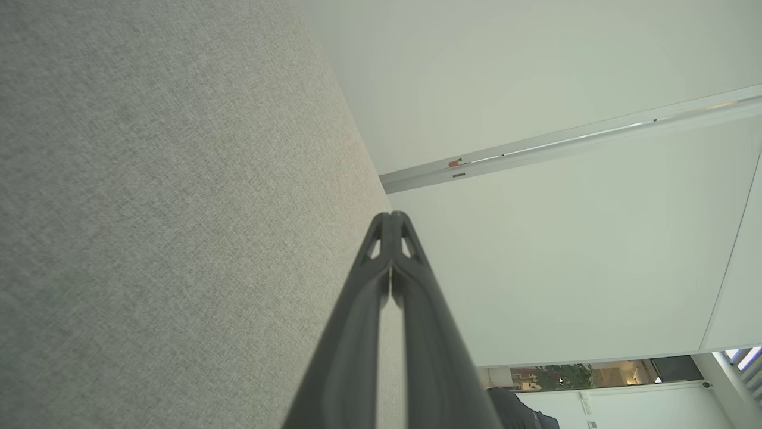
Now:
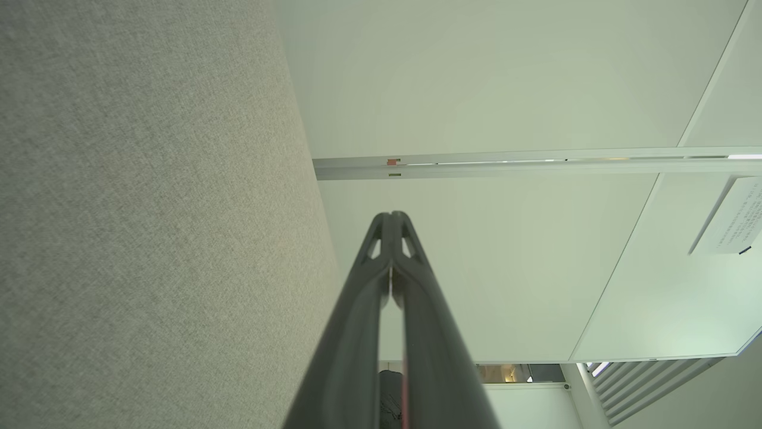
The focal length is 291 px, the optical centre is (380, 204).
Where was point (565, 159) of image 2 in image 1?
[651, 122]
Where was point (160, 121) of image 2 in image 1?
[259, 164]
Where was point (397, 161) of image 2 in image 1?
[459, 161]
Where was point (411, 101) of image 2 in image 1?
[462, 99]
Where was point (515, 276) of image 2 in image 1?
[616, 261]
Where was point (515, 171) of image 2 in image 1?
[592, 146]
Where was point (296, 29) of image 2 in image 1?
[344, 61]
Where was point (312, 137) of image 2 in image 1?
[374, 155]
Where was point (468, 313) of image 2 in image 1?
[568, 308]
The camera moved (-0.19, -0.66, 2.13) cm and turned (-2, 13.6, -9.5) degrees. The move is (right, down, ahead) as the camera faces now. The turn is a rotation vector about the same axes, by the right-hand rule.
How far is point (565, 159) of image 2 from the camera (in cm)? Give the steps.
Same point in image 1: (651, 122)
Lens distortion: too large to triangulate
Estimated depth ≈ 74.2 cm
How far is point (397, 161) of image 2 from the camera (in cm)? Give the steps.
Same point in image 1: (459, 161)
Lens distortion: small
Corrected for the turn = (459, 161) rotated by (2, -13.6, 9.5) degrees = (395, 160)
Shift in x = 395 - 397 = -2 px, too small to triangulate
Estimated depth ≈ 78.7 cm
